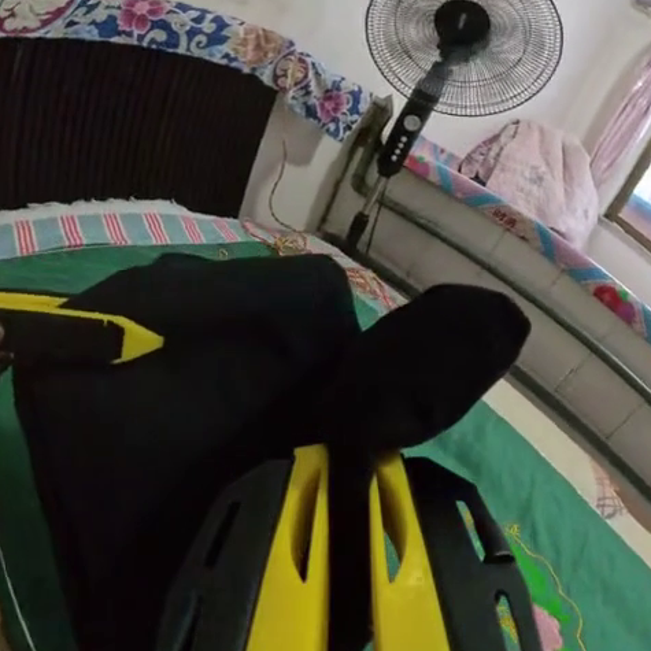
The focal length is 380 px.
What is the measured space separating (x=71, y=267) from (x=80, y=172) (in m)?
0.322

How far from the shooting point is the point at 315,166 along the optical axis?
155.2 centimetres

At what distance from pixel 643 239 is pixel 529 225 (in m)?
2.063

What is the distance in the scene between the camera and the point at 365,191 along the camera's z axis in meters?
1.614

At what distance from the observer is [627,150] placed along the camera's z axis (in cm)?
218.8

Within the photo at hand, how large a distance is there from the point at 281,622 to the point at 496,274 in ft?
4.754

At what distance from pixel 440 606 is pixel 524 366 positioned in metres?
1.456

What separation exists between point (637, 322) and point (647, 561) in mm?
830

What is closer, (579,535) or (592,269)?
(579,535)

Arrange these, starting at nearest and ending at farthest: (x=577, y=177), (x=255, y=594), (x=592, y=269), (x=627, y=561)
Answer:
(x=255, y=594) → (x=627, y=561) → (x=592, y=269) → (x=577, y=177)

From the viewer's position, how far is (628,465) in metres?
1.050

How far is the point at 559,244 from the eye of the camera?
1.185 meters

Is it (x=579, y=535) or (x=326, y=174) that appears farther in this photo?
(x=326, y=174)

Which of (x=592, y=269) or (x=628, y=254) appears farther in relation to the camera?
(x=628, y=254)

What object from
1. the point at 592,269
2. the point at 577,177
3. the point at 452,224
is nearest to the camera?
the point at 592,269

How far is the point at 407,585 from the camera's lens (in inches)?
2.40

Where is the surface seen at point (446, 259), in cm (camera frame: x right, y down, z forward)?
(45.0, -26.7, 145.8)

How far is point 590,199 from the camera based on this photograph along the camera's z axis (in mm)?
2094

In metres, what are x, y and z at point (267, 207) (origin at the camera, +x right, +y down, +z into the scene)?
(-0.213, -0.445, 1.454)

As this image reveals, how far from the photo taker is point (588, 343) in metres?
1.156

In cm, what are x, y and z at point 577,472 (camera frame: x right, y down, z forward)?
(54.0, 27.8, 66.6)

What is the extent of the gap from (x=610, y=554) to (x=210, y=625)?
749mm

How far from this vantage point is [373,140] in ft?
5.087
